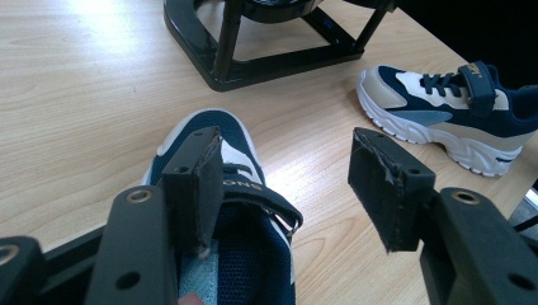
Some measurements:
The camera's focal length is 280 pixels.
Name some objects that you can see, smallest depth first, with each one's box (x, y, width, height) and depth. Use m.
1. navy blue sneaker: [142, 109, 160, 196]; 0.138 m
2. black metal stand: [165, 0, 230, 92]; 0.303 m
3. navy blue sneaker: [357, 62, 181, 115]; 0.310 m

